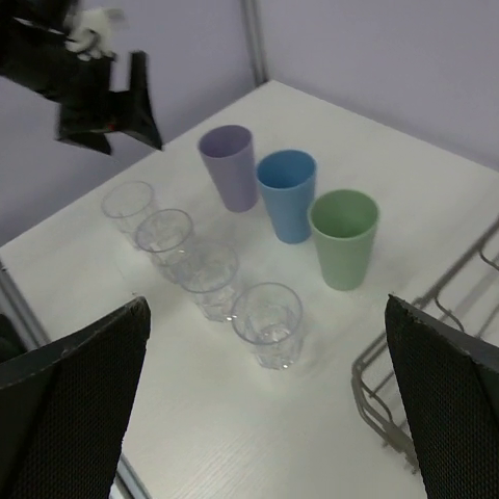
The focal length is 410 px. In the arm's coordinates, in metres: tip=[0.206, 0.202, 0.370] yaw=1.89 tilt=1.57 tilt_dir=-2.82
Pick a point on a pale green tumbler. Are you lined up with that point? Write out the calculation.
Pale green tumbler: at (342, 215)
Going straight down, the gripper lands at: (314, 492)
Error right in the image ~ 0.064 m
Error up in the image ~ 0.308 m
Image right, in the arm's axes = (cos(yaw), sin(yaw)) = (cos(1.89), sin(1.89)) = (-0.314, 0.949)
Image up, in the arm's axes = (-sin(yaw), cos(yaw)) = (-0.949, -0.314)
Move = error right * image right + error up * image up = 0.064 * (-0.314, 0.949) + 0.308 * (-0.949, -0.314) = (-0.312, -0.036) m
Target = tip + move = (0.206, 0.202) + (-0.312, -0.036) = (-0.106, 0.166) m
Length of the move = sqrt((-0.312)**2 + (-0.036)**2) = 0.314 m
Lined up (within 0.02 m)? 0.314 >= 0.02, so no
